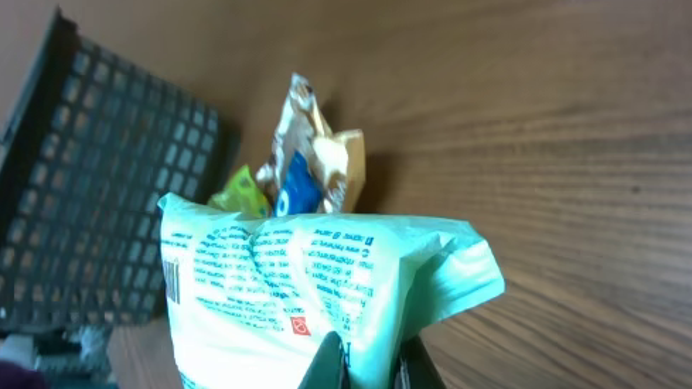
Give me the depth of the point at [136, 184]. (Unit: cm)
65.0 centimeters, roughly.
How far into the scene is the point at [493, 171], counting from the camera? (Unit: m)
Somewhere near 0.343 meters.
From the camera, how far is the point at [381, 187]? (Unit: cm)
The point at [381, 187] sits about 43.9 centimeters away.
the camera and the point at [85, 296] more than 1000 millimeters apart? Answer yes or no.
no
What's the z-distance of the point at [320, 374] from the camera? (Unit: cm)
Estimated at 7.5 centimeters.
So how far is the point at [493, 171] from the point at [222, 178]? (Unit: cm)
approx 49.3 centimeters
